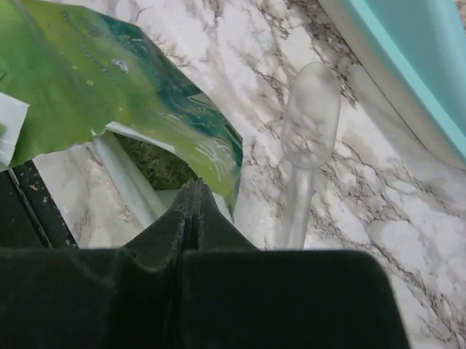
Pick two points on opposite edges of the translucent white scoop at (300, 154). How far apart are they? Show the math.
Physical span ≈ 5.5 cm
Edge pixels: (283, 152), (328, 159)
Span in pixels = √((328 - 283)² + (159 - 152)²) = 46 px
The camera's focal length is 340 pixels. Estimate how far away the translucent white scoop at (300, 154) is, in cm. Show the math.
Depth = focal length × physical span / span in pixels = 340 × 5.5 / 46 = 40.7 cm
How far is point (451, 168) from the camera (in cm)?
40.4
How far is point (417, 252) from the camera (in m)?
0.393
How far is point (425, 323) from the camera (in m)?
0.383
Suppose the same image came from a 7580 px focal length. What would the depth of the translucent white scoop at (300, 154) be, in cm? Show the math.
Depth = focal length × physical span / span in pixels = 7580 × 5.5 / 46 = 906.3 cm
